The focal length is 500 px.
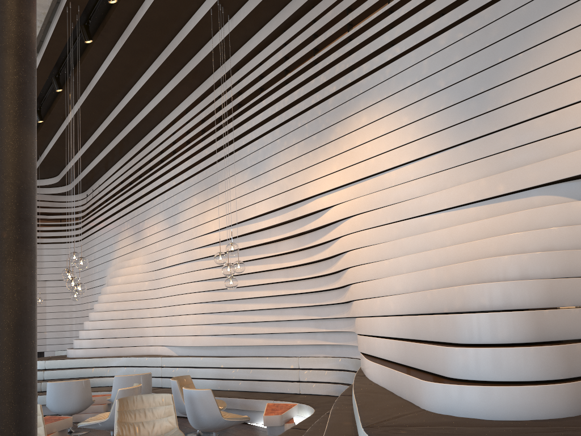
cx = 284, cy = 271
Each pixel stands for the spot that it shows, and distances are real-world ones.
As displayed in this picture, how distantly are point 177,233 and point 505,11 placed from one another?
628 cm

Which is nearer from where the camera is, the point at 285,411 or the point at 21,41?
the point at 21,41

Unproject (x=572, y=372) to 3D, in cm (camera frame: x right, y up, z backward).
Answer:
(147, -51, -255)

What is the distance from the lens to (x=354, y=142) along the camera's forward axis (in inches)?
210

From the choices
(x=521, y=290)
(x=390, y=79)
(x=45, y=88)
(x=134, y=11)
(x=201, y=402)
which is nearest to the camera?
(x=521, y=290)

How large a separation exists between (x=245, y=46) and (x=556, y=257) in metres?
5.57

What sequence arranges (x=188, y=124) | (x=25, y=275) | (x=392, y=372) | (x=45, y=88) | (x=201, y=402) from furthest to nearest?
(x=45, y=88), (x=188, y=124), (x=201, y=402), (x=392, y=372), (x=25, y=275)

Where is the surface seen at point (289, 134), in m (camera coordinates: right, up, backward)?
(0.06, 1.73, -6.27)

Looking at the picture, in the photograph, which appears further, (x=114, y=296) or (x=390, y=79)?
(x=114, y=296)

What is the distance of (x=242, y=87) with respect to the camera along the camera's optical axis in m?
7.34

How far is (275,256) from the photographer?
6969 mm

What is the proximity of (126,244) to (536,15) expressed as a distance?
908 cm

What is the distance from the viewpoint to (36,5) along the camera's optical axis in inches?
117

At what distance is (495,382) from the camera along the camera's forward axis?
8.56 ft

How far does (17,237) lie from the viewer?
269 centimetres

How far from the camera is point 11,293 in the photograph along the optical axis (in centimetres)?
263

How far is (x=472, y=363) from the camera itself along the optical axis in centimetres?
264

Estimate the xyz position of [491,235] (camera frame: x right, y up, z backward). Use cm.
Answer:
(159, 28, -386)

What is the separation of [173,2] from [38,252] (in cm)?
967

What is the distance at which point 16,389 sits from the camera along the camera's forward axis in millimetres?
2608

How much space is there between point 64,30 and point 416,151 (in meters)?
5.94

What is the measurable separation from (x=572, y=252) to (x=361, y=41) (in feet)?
10.9

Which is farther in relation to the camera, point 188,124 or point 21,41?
point 188,124
